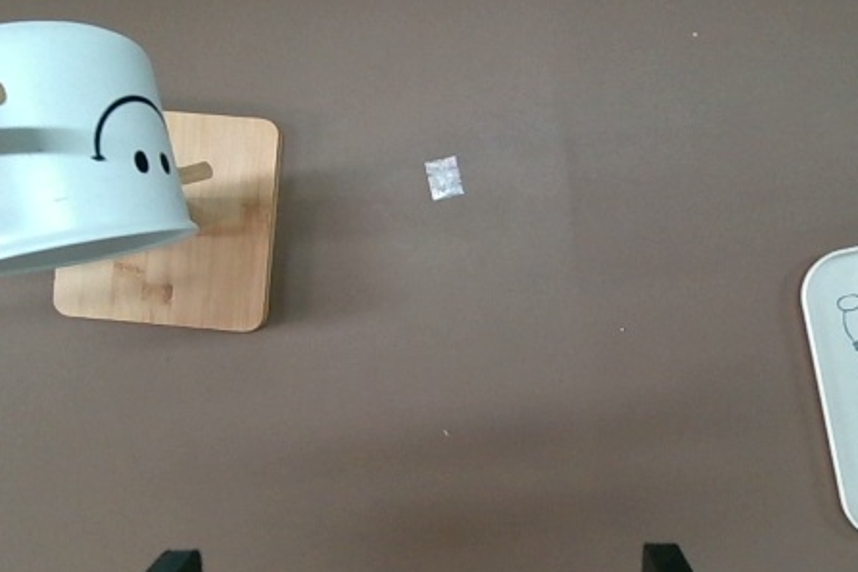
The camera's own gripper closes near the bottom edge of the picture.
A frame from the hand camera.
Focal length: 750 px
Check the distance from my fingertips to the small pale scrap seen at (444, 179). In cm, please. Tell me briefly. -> It measures 42.3cm.
